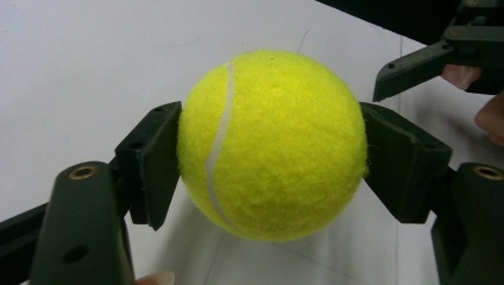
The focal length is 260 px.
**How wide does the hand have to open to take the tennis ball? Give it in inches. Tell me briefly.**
The true width of the tennis ball is 2.5 in.

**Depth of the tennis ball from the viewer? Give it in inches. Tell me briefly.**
The camera depth at the tennis ball is 2.8 in.

